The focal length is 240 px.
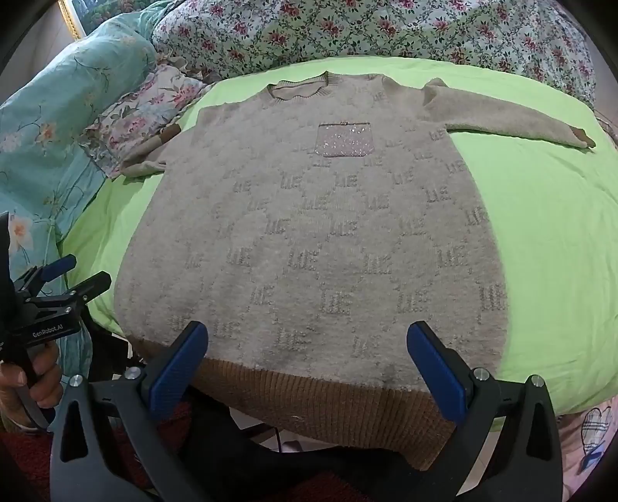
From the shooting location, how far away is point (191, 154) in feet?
1.294

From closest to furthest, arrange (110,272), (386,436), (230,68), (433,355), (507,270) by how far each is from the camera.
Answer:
(433,355)
(386,436)
(507,270)
(110,272)
(230,68)

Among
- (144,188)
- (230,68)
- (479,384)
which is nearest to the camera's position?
(479,384)

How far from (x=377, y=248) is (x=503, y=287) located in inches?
4.42

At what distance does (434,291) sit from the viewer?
0.156 metres

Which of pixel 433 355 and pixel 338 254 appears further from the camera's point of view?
pixel 338 254

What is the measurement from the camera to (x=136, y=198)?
1.294 feet

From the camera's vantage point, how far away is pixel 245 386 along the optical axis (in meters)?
0.176

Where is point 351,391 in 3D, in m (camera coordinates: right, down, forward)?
(0.032, 0.097, 0.144)

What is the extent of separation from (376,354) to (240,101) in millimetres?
587

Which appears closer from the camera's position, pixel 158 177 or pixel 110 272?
pixel 110 272

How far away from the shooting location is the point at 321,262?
8.08 inches

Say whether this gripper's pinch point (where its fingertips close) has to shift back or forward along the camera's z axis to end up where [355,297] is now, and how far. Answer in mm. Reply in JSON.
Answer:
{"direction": "forward", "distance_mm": 50}

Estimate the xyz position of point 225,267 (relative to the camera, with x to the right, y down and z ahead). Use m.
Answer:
(-0.081, 0.013, 0.231)

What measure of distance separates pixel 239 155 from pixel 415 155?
25.6 cm

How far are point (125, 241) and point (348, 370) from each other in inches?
15.68

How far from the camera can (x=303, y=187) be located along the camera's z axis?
0.262 m

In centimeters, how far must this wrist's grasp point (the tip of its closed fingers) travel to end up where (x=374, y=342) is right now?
6.0

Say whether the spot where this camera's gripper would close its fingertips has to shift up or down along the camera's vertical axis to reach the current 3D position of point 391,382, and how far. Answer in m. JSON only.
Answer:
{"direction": "down", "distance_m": 0.050}

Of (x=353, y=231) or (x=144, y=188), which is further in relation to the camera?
(x=144, y=188)

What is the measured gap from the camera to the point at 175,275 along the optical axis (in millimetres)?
247

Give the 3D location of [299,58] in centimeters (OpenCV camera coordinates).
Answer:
(-1.6, -55.3, 50.3)

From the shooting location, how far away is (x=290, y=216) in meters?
0.244

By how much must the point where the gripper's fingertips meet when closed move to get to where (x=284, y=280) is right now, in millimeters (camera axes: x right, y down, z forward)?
(-19, -13, 76)

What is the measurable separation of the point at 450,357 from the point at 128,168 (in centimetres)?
67.7

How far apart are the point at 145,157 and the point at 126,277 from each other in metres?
0.397

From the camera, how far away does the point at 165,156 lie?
0.442 metres
